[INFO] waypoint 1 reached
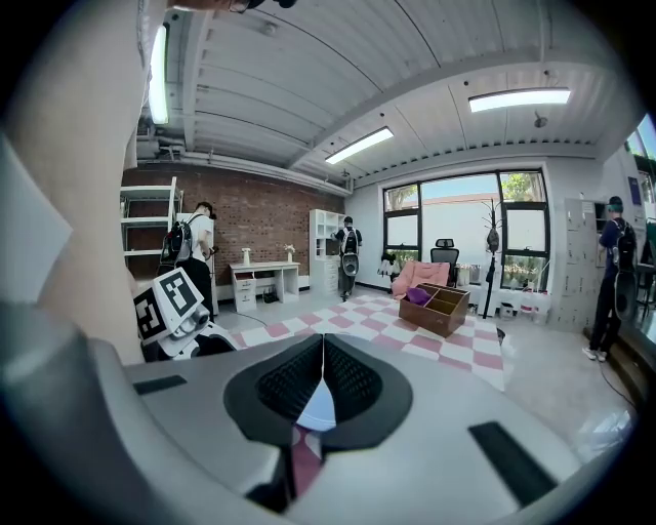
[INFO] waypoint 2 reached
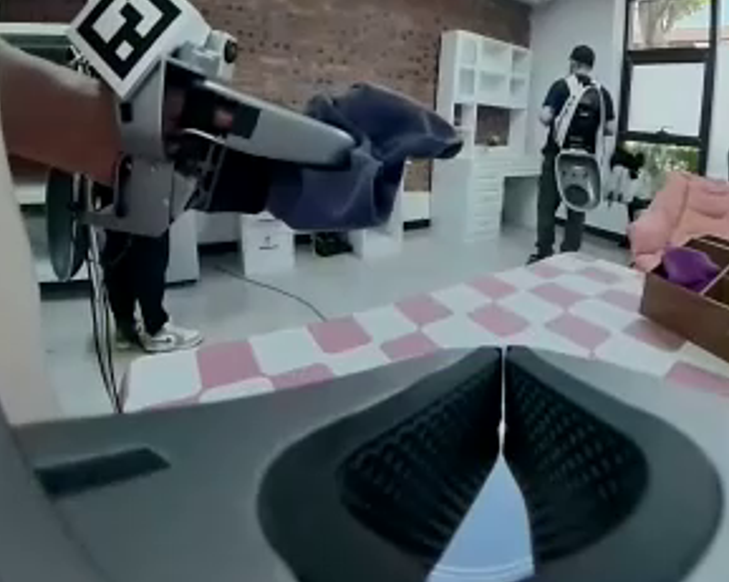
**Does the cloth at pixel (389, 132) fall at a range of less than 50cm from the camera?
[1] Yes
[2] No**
[1] Yes

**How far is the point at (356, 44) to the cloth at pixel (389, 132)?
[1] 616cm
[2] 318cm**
[2] 318cm

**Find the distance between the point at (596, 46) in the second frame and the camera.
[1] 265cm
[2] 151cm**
[1] 265cm

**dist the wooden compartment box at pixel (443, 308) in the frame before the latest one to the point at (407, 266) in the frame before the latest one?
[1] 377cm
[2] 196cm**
[2] 196cm

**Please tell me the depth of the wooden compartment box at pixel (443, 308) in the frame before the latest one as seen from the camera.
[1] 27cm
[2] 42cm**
[2] 42cm

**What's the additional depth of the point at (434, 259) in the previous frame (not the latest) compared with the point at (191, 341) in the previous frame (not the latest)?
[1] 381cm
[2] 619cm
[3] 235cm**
[3] 235cm

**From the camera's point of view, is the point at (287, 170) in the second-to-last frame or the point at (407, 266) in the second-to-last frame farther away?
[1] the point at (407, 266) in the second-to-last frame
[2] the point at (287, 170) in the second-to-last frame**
[2] the point at (287, 170) in the second-to-last frame

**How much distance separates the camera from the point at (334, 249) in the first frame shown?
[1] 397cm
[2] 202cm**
[1] 397cm

